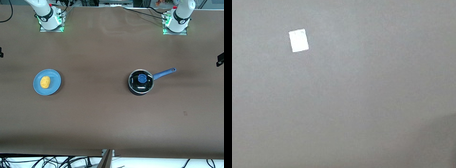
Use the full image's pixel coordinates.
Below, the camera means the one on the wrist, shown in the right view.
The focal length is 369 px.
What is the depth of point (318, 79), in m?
0.557
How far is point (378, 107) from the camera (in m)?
0.562
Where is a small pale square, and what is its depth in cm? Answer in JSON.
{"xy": [298, 42], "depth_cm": 55.0}
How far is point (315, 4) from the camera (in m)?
0.544
